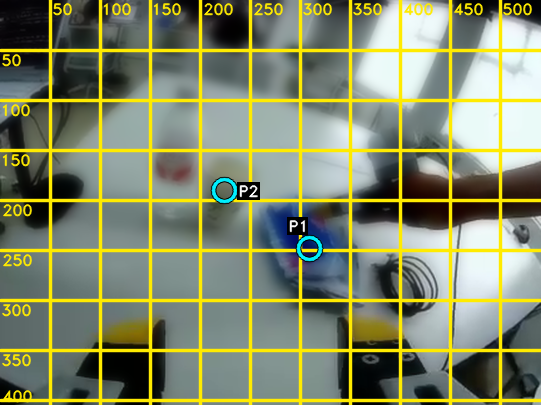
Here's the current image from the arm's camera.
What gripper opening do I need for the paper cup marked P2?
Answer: 62 mm
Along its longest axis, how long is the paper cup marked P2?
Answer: 95 mm
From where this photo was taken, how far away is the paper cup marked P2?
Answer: 320 mm
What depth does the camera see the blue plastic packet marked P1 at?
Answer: 337 mm
